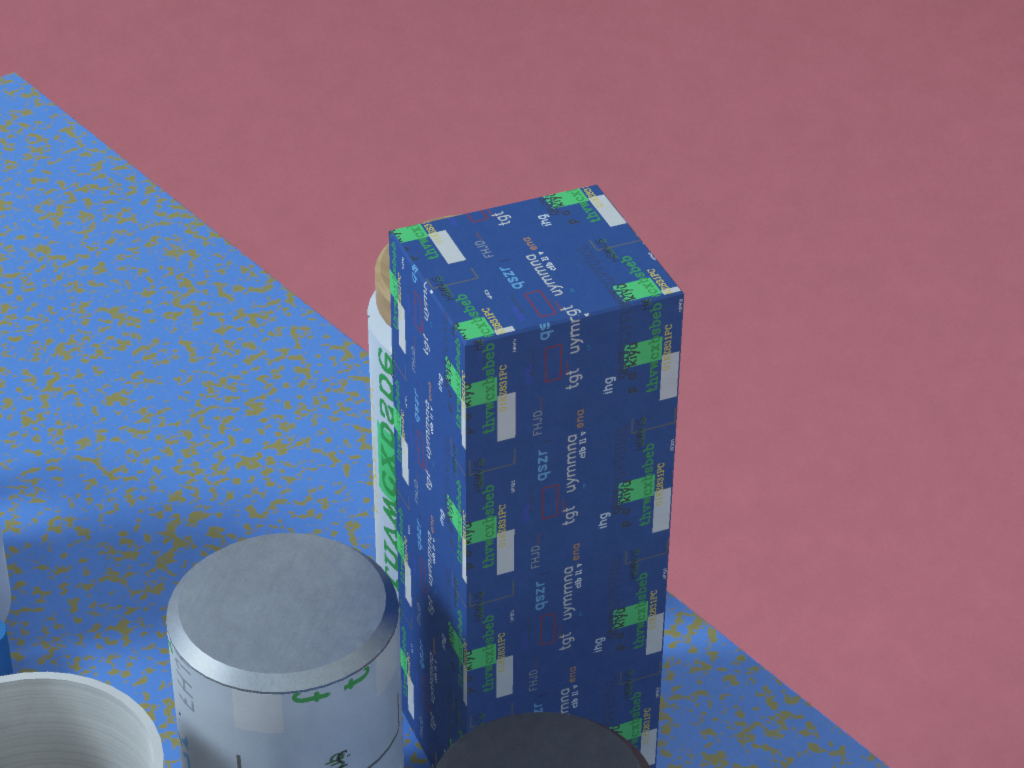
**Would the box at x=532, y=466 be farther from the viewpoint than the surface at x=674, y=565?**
no

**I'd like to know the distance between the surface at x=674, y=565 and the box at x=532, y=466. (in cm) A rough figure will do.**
151

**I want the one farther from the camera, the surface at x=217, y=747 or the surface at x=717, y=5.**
surface at x=717, y=5

